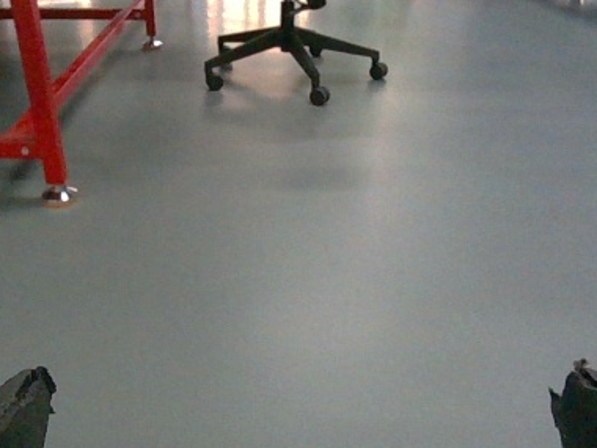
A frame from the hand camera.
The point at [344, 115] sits 1.94 metres from the camera.
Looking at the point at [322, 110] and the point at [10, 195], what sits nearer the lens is the point at [10, 195].
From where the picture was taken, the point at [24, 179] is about 1.47 metres away.
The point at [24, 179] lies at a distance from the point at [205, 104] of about 0.69 metres.
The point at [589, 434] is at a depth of 0.09 metres.
